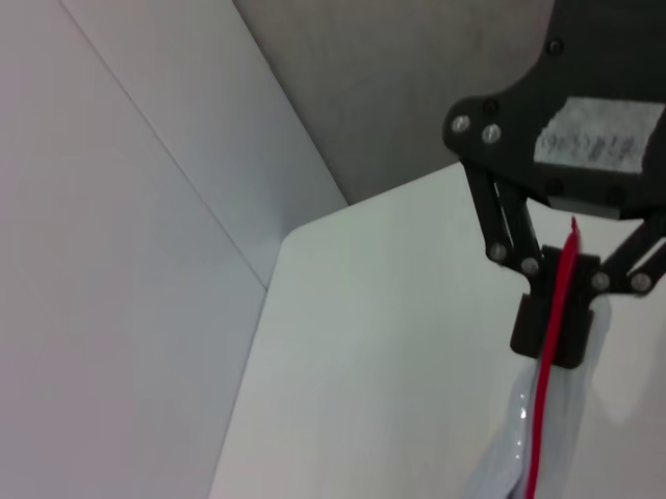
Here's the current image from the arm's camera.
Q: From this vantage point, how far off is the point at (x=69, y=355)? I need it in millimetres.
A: 416mm
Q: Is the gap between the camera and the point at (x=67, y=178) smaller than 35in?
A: yes
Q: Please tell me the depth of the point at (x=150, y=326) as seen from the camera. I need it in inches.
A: 19.7in
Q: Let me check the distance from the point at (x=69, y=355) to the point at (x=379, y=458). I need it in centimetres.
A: 22.4cm
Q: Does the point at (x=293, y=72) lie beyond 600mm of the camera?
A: yes
